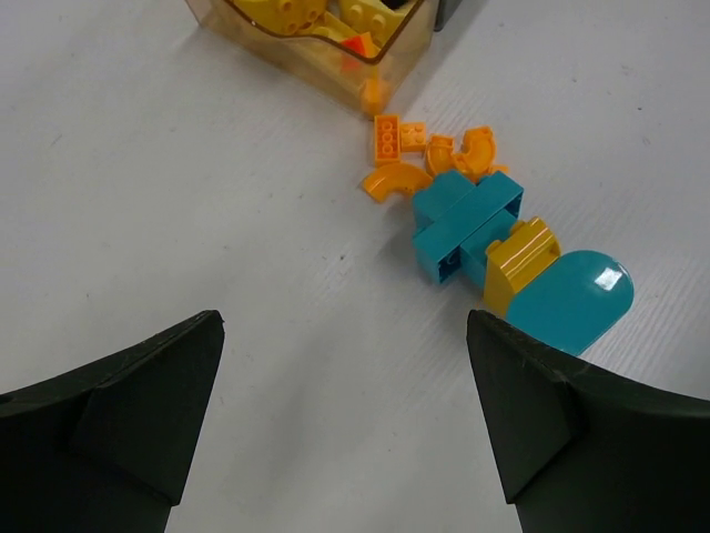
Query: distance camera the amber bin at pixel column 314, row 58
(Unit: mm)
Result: 256 mm
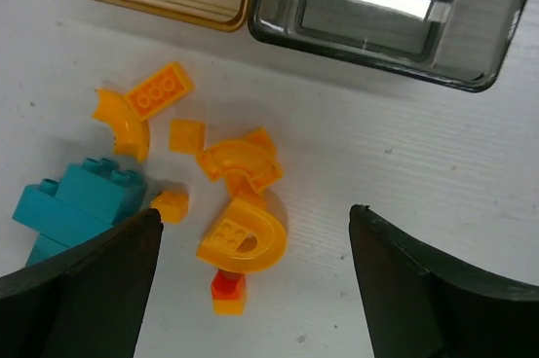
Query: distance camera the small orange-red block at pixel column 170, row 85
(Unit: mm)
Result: 194 mm
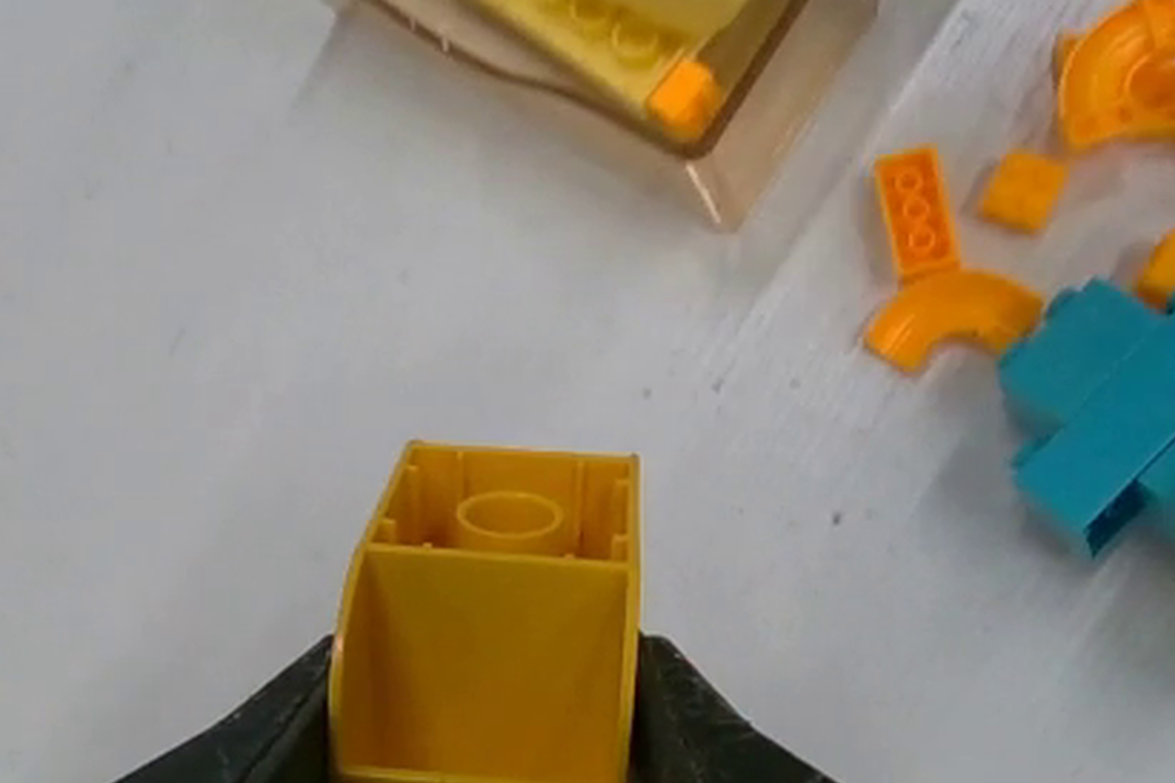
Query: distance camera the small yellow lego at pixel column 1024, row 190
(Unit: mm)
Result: 280 mm
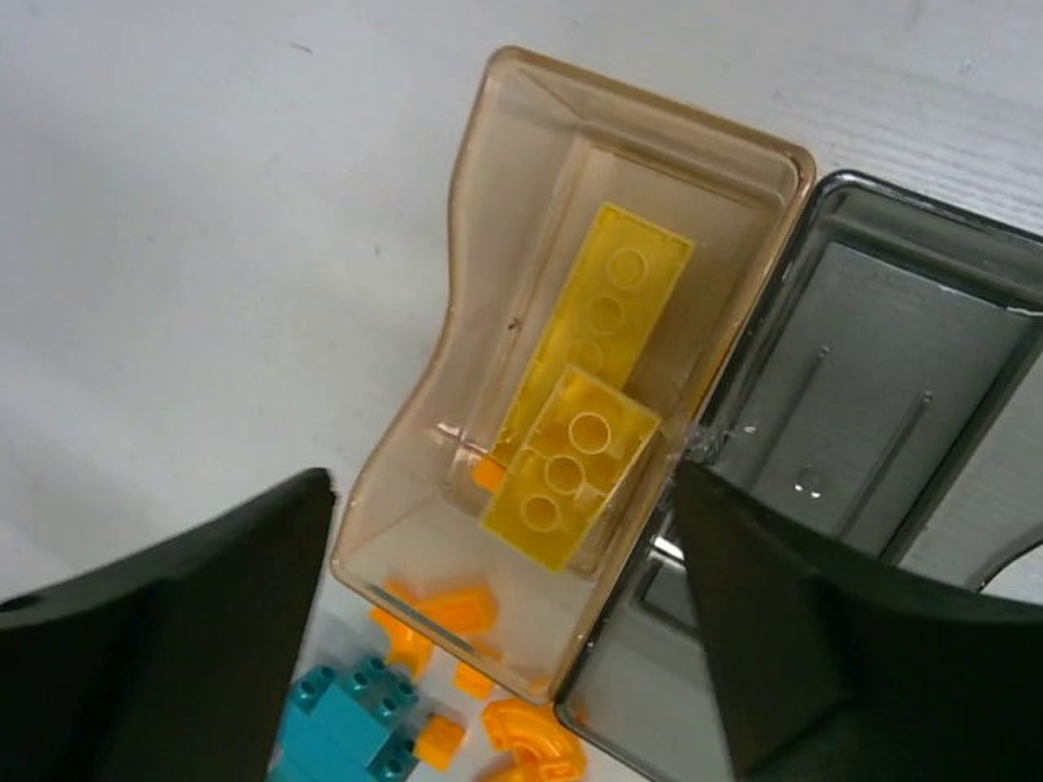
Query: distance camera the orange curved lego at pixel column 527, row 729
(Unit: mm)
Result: 249 mm
